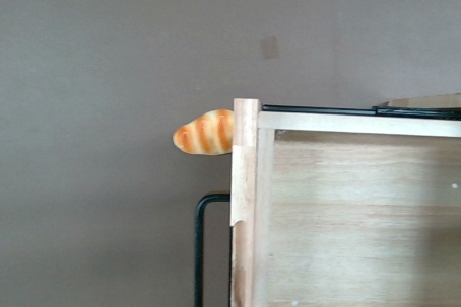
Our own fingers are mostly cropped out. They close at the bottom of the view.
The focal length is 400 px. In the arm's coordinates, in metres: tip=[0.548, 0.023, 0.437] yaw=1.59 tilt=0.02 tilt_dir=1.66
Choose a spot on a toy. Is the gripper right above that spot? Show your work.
Toy: at (206, 132)
Where the gripper would land: (254, 218)
Error right in the image ≈ -0.073 m
Error up in the image ≈ 0.048 m
Image right, in the arm's axes = (cos(yaw), sin(yaw)) = (cos(1.59), sin(1.59)) = (-0.019, 1.000)
Image up, in the arm's axes = (-sin(yaw), cos(yaw)) = (-1.000, -0.019)
Move = error right * image right + error up * image up = -0.073 * (-0.019, 1.000) + 0.048 * (-1.000, -0.019) = (-0.047, -0.074) m
Goal = tip + move = (0.548, 0.023) + (-0.047, -0.074) = (0.501, -0.051) m
Distance to move = sqrt((-0.047)^2 + (-0.074)^2) = 0.088 m
Lined up (within 0.02 m)? 0.088 >= 0.02, so no
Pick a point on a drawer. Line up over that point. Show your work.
Drawer: at (384, 231)
Where the gripper would land: (254, 218)
Error right in the image ≈ 0.127 m
Error up in the image ≈ -0.044 m
Image right, in the arm's axes = (cos(yaw), sin(yaw)) = (cos(1.59), sin(1.59)) = (-0.019, 1.000)
Image up, in the arm's axes = (-sin(yaw), cos(yaw)) = (-1.000, -0.019)
Move = error right * image right + error up * image up = 0.127 * (-0.019, 1.000) + (-0.044) * (-1.000, -0.019) = (0.042, 0.128) m
Goal = tip + move = (0.548, 0.023) + (0.042, 0.128) = (0.590, 0.151) m
Distance to move = sqrt(0.042^2 + 0.128^2) = 0.135 m
Lined up to begin with (within 0.02 m)? 0.135 >= 0.02, so no
